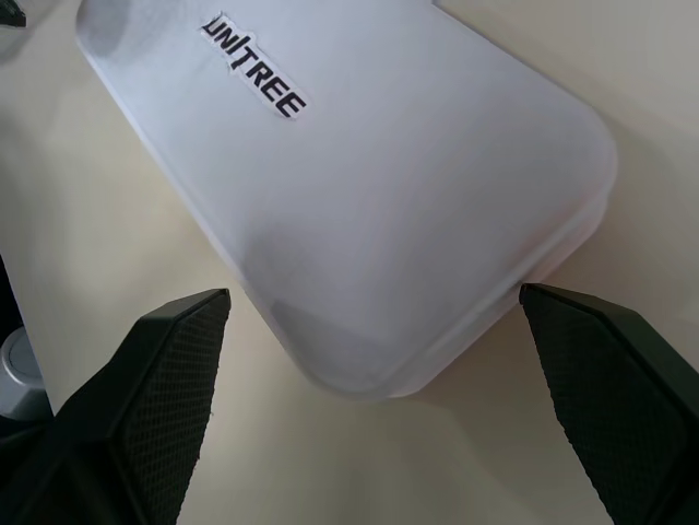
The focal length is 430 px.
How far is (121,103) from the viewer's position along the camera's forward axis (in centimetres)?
15.1

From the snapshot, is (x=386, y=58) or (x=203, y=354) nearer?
(x=203, y=354)

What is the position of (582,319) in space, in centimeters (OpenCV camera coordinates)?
(4.2, 1.0, 7.5)

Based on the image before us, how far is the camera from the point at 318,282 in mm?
97

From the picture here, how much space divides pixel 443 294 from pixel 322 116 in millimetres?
59

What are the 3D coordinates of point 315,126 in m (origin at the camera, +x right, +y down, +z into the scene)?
(-0.008, -0.036, 0.115)

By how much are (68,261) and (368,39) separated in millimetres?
168

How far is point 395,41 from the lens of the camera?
0.381 feet

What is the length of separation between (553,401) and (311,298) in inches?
2.11

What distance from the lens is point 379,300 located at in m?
0.091

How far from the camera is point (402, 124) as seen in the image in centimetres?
10.5

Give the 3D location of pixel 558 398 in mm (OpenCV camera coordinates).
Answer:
(41, 26, 82)

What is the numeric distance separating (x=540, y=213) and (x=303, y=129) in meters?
0.064

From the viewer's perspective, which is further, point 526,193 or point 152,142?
point 152,142

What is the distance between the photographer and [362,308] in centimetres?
9.2

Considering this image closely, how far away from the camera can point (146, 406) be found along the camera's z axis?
61 millimetres

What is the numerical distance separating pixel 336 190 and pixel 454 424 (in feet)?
0.195

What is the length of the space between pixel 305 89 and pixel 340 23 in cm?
2.3

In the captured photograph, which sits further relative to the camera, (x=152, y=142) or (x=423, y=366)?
(x=152, y=142)

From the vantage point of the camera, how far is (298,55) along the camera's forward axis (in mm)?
125

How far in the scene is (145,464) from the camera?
6.0 centimetres
